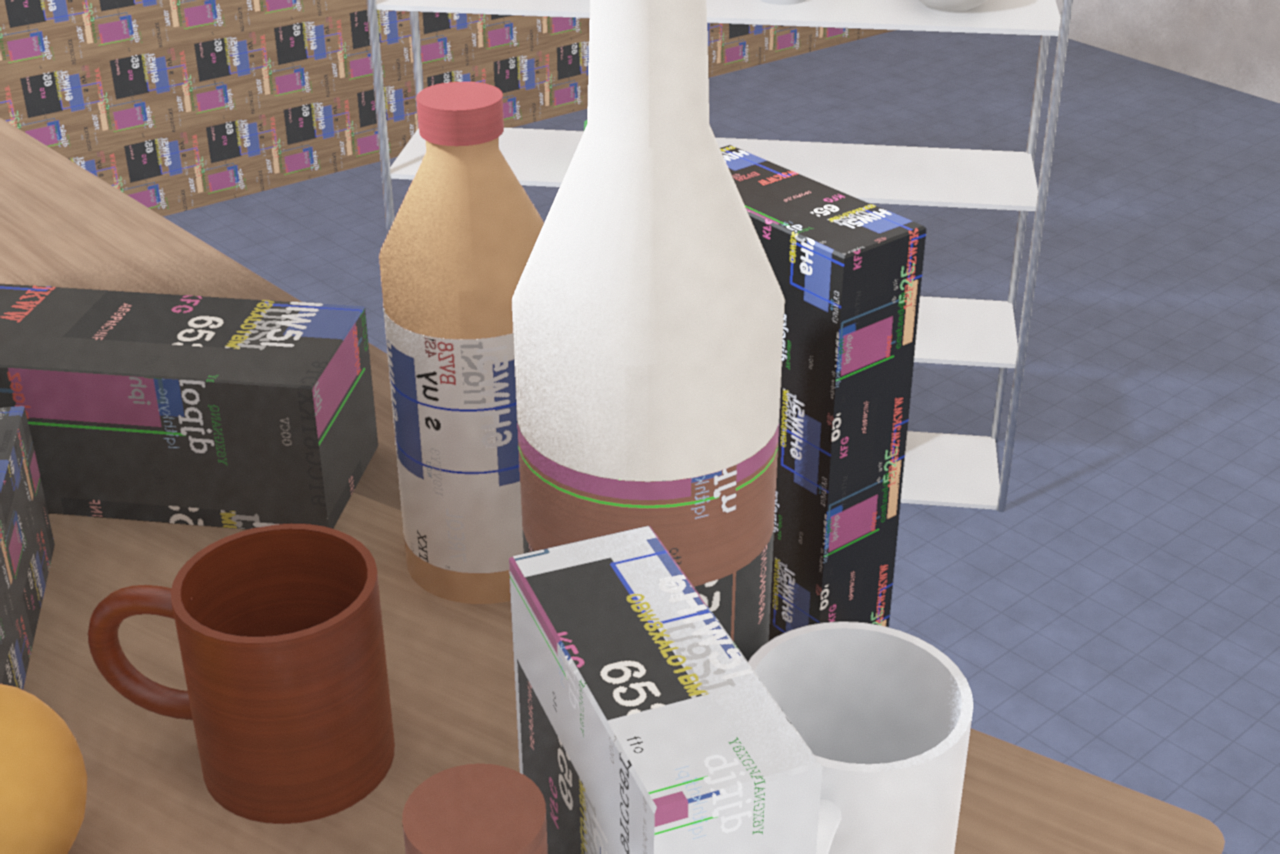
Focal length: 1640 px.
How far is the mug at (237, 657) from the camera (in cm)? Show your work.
Actual size ≈ 9.4 cm
Edge pixels: (225, 537), (254, 820)
Size in pixels = √((254 - 225)² + (820 - 537)²) = 284 px
Depth = focal length · actual size / size in pixels = 1640 · 9.4 / 284 = 54.3 cm
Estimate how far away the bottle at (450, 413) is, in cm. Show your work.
Actual size ≈ 20.2 cm
Edge pixels: (438, 596), (472, 82)
Size in pixels = √((472 - 438)² + (596 - 82)²) = 515 px
Depth = focal length · actual size / size in pixels = 1640 · 20.2 / 515 = 64.3 cm
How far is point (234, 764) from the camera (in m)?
0.532
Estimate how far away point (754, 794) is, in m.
0.321
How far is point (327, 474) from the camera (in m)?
0.677
